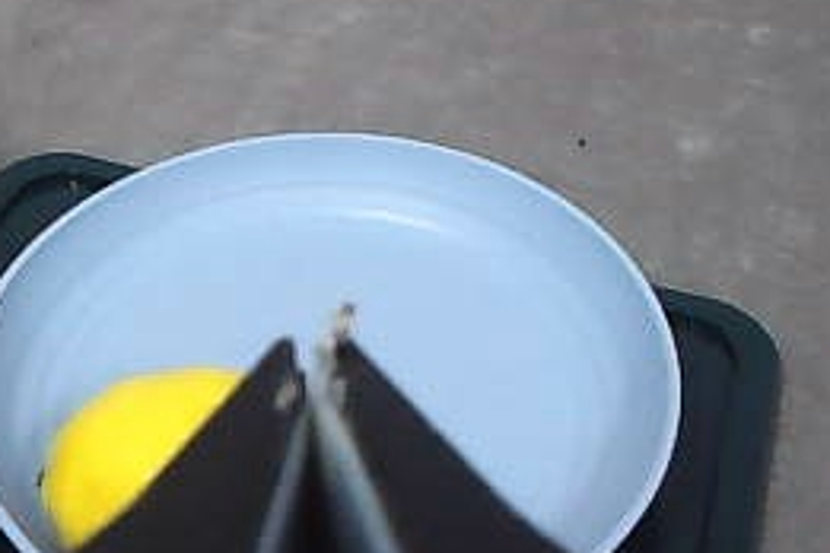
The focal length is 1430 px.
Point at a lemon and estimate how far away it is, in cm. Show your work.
Location: (128, 436)
Edge pixels: (48, 514), (192, 370)
Size in the image = √((192 − 48)² + (514 − 370)²) = 204 px
Physical size ≈ 5.0 cm
Distance = focal length × physical size ÷ size in the image = 1430 × 5.0 ÷ 204 = 35.0 cm
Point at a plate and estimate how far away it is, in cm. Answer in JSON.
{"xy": [500, 303], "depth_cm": 44.1}
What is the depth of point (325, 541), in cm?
11.5
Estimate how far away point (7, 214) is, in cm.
49.4
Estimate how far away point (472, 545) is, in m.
0.091
